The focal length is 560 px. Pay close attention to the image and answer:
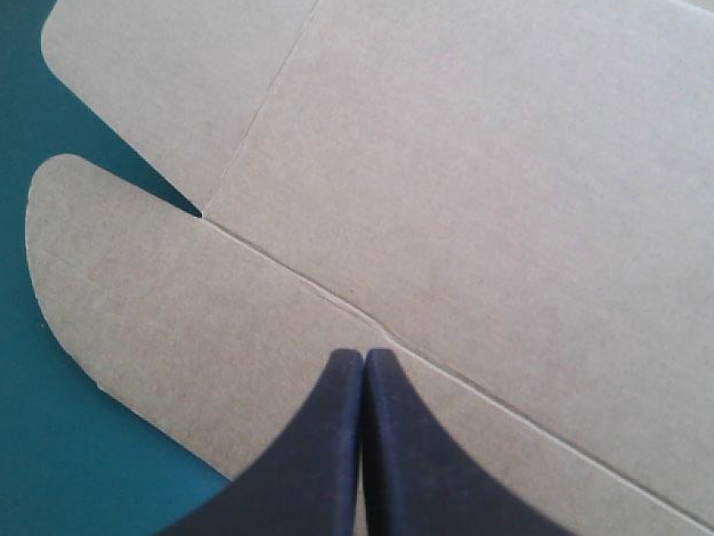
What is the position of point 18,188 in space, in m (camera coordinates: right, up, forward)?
(-0.198, 0.047, 0.332)

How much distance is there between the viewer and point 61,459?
0.29 metres

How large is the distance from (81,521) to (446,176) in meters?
0.25

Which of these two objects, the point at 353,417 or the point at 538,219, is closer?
the point at 353,417

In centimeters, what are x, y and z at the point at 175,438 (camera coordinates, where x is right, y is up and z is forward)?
(-8.9, -8.3, 28.3)

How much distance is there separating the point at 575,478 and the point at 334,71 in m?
0.24

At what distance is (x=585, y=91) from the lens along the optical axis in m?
0.30

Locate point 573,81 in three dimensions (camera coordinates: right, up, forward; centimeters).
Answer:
(11.6, 10.0, 30.1)

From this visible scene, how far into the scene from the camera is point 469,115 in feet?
1.00

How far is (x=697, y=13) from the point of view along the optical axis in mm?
300

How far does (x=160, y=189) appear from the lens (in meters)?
0.32

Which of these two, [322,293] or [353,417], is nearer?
[353,417]

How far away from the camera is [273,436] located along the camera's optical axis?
0.911 ft

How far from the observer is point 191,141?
1.052ft

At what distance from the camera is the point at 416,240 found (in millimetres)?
293

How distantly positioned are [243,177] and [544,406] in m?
0.20

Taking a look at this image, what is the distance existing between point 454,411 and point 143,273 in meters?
0.18

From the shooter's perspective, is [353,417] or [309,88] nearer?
[353,417]

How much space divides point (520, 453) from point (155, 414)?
0.18 metres

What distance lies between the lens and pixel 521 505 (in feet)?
0.23

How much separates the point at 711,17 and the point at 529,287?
178 millimetres
